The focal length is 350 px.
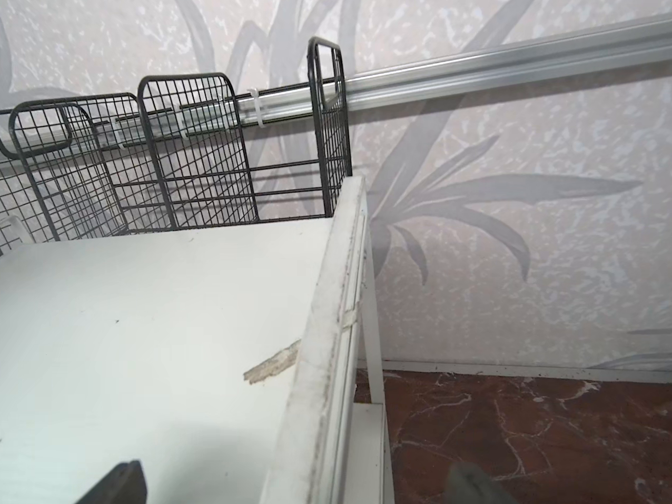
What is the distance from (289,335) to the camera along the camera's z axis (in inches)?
5.79

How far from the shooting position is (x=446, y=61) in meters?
0.363

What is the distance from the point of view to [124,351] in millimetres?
150

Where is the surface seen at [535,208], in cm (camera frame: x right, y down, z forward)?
(23.3, -4.7, 45.9)

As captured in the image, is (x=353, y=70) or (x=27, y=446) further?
(x=353, y=70)

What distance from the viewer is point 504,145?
16.85 inches

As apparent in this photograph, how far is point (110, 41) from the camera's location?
419 millimetres

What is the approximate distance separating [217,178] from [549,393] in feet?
1.703

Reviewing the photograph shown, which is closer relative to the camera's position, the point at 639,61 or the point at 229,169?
the point at 639,61

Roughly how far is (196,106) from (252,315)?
1.066 feet

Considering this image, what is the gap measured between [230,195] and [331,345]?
0.397m

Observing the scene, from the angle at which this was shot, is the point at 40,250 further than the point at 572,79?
No

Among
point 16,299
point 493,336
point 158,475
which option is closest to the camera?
point 158,475

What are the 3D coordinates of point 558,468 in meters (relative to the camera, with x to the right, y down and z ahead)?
(0.253, 0.234, 0.429)

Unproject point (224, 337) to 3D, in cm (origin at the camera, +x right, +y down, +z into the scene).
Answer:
(-5.0, 3.5, 15.0)

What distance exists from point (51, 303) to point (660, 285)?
635mm

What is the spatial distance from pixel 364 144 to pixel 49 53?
420 millimetres

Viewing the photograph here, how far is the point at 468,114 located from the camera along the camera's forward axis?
0.416 meters

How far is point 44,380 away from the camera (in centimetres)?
14.0

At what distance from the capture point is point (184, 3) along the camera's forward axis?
0.392 meters

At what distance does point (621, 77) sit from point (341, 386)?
0.437 m

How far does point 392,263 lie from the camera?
0.520 metres

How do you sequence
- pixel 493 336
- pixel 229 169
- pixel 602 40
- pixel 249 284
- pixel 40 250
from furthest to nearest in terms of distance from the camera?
pixel 493 336
pixel 229 169
pixel 602 40
pixel 40 250
pixel 249 284
